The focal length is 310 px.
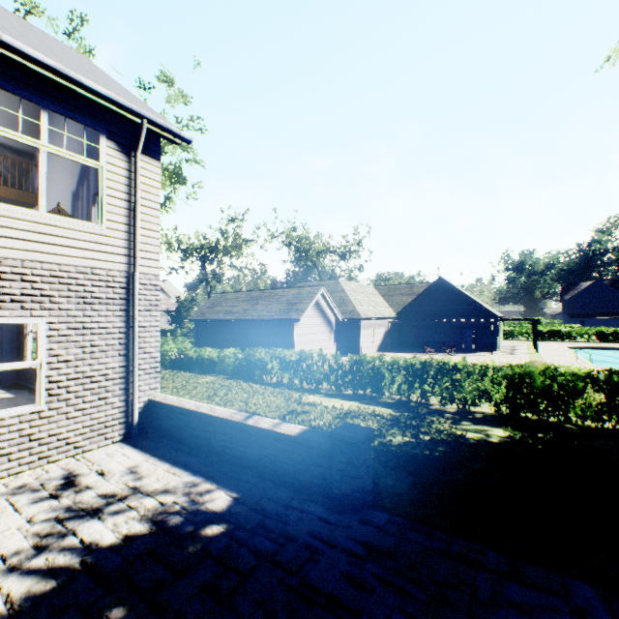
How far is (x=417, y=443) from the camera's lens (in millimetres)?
7273

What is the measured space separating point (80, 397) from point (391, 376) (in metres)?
11.2

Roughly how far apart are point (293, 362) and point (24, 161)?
1346 cm

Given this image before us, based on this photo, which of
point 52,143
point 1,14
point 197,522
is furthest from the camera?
point 52,143

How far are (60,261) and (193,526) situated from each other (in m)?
5.03

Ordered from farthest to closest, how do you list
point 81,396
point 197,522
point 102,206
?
point 102,206
point 81,396
point 197,522

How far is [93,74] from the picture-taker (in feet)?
23.9

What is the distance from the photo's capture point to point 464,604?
2.71 meters

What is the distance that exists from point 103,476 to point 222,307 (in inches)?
805

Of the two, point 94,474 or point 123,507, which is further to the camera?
point 94,474

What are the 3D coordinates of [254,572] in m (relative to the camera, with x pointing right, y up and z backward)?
(-0.54, -2.60, -3.07)

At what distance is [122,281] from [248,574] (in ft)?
18.8

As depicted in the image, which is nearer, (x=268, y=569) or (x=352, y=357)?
(x=268, y=569)

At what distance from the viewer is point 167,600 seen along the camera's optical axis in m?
2.77

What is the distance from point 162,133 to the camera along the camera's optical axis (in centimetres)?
711

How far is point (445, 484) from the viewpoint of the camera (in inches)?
198

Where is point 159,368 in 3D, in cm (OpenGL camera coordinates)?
(-344, -136, -709)

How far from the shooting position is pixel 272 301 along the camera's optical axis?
2248 centimetres

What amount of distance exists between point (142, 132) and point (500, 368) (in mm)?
12320

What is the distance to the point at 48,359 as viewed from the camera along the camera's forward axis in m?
5.43

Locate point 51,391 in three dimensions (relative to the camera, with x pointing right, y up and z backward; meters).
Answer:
(-4.54, -1.44, -5.45)

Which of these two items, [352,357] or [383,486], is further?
[352,357]

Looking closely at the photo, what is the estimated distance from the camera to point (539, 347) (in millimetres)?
33938
